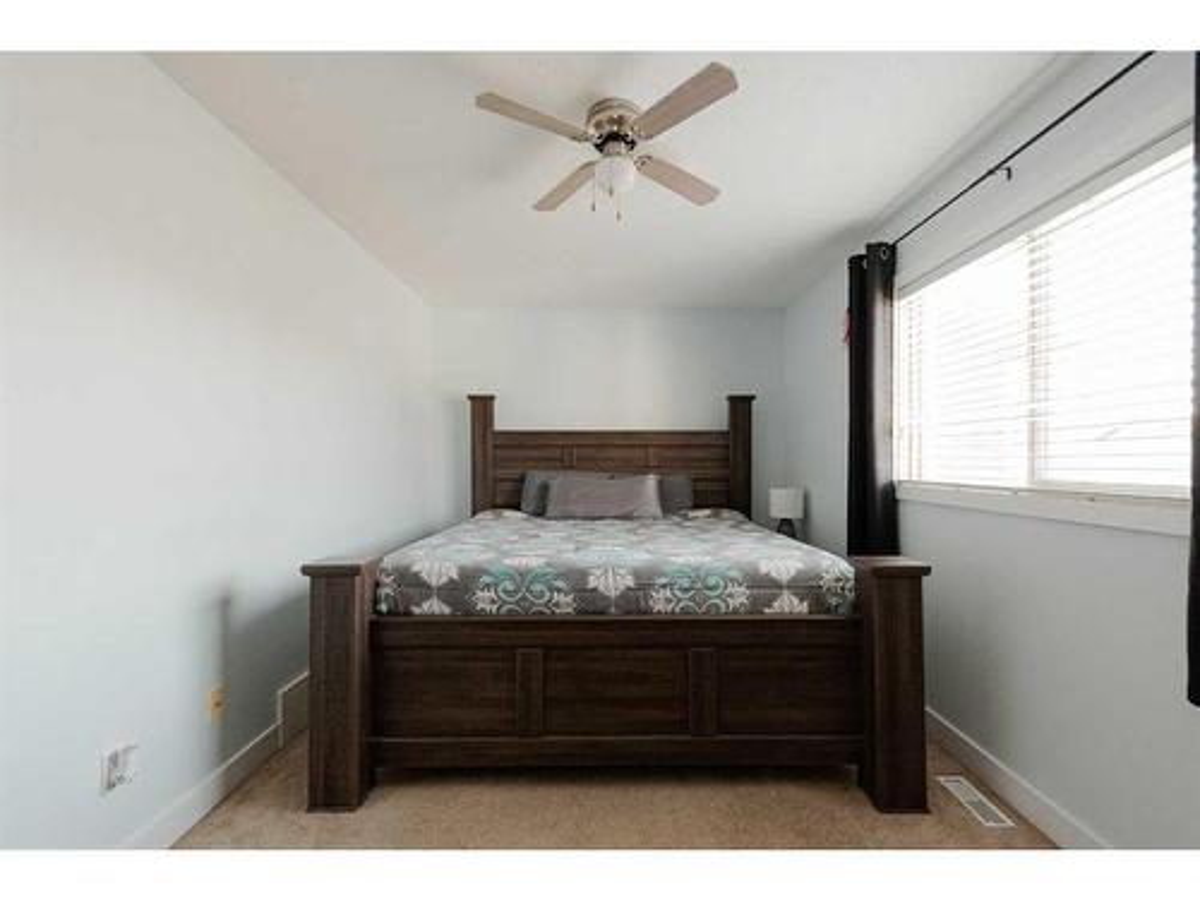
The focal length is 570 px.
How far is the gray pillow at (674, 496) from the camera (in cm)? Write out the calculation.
Edge pixels: (676, 474), (676, 513)
Physical size ~ 27.0 cm
Size in the image = 513 - 474 = 39 px
Distance = focal length * physical size / size in the image = 570 * 27.0 / 39 = 394.6 cm
